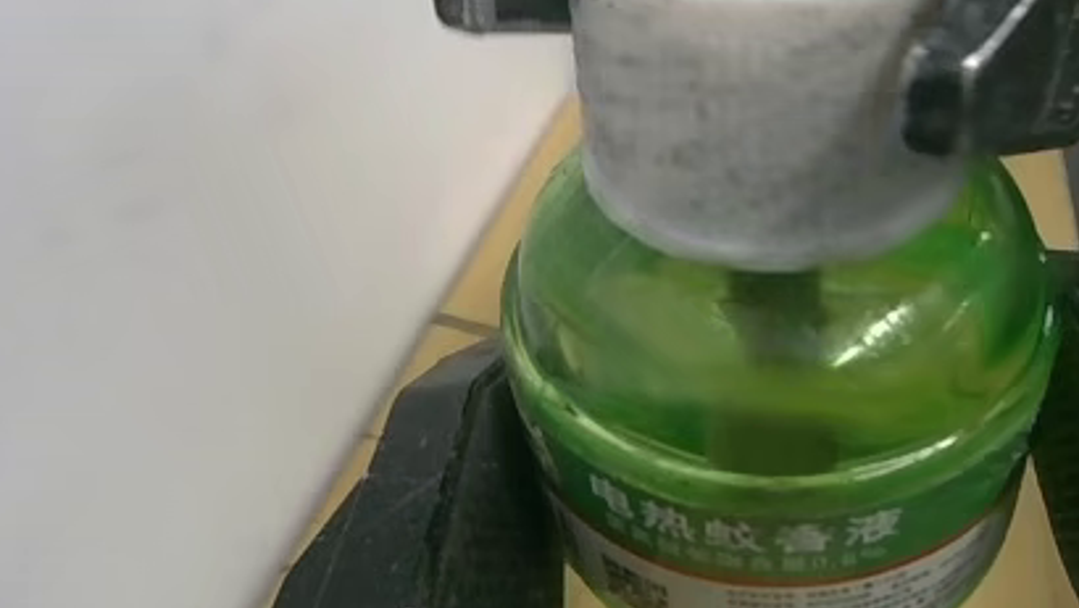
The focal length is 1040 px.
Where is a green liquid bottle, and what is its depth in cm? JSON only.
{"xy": [775, 396], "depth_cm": 6.6}
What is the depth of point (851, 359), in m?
0.07
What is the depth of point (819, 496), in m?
0.07
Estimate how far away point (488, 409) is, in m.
0.08
